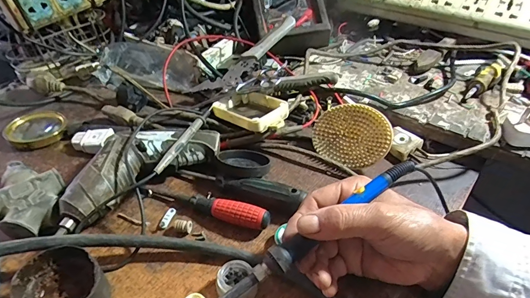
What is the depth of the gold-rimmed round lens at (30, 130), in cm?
43.2
